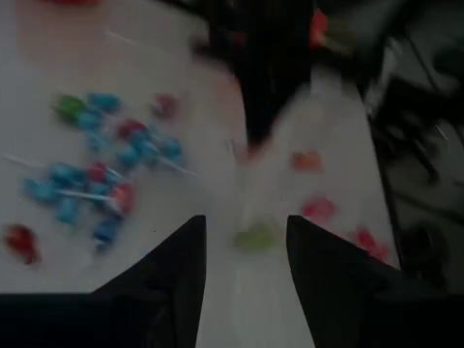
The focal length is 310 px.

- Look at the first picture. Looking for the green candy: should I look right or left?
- Left
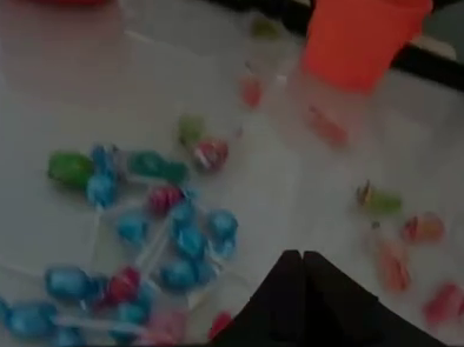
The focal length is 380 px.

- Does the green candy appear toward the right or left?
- Left
